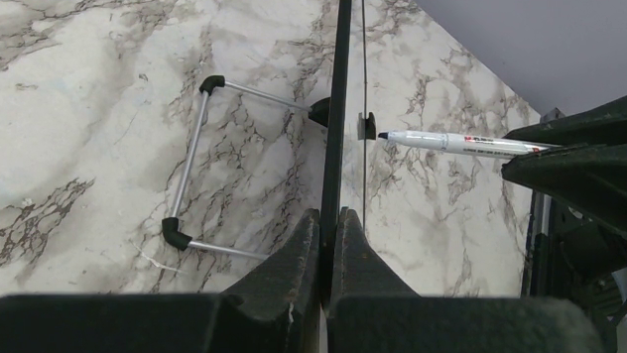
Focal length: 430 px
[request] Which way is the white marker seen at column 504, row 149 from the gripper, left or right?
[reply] Right
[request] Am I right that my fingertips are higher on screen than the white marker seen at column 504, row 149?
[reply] No
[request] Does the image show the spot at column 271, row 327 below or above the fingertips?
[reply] Below
